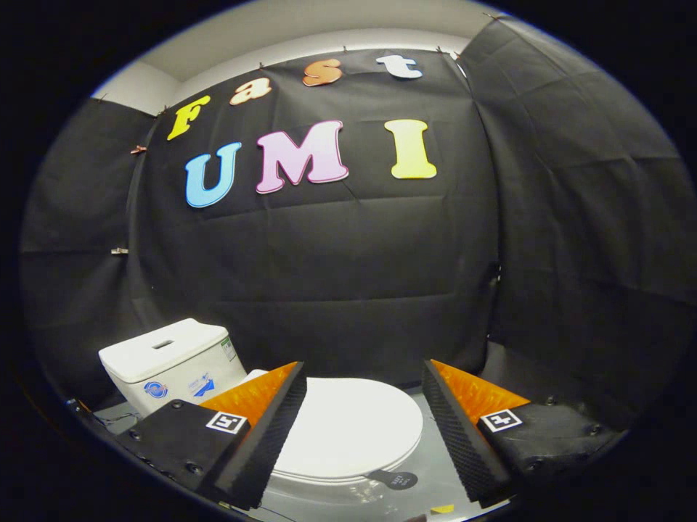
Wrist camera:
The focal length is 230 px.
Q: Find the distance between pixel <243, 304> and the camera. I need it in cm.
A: about 97 cm
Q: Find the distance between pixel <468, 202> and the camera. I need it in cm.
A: about 78 cm
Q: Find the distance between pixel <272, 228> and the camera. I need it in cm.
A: about 92 cm
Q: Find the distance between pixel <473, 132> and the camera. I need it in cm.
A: about 72 cm
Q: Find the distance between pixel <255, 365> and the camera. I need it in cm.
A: about 98 cm
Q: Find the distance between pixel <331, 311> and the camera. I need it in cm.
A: about 90 cm
